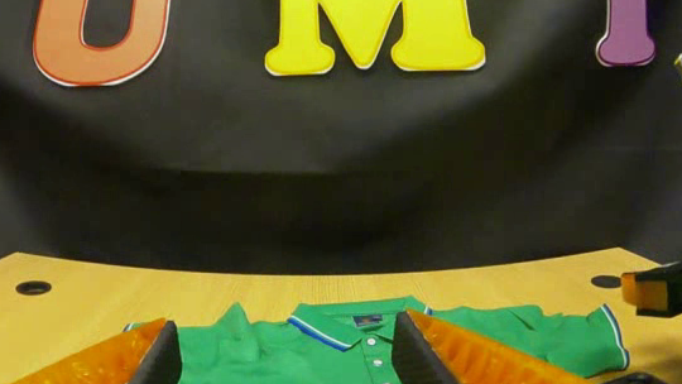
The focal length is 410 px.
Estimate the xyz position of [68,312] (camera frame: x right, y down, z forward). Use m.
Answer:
(-0.335, 0.195, 0.416)

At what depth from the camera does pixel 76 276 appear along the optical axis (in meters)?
0.518

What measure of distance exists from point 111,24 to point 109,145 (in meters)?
0.238

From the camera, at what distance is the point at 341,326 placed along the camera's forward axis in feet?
1.487

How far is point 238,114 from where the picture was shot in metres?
0.592

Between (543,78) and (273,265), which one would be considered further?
(273,265)

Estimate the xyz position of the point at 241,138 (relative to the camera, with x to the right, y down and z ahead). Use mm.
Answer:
(-151, -92, 597)

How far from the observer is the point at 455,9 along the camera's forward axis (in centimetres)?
52.5

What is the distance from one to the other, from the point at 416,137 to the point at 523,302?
311 mm

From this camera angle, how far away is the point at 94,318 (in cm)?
41.7

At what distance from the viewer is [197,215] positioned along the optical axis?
631 millimetres

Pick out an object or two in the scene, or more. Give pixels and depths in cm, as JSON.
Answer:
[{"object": "tabletop", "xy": [33, 288], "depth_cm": 44.8}]

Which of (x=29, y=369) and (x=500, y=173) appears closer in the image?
(x=29, y=369)

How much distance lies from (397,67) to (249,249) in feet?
1.317

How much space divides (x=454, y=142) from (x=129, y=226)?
1.818ft

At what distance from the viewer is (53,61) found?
0.530 meters

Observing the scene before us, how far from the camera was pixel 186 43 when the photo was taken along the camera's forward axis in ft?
1.856

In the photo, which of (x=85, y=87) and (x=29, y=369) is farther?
(x=85, y=87)
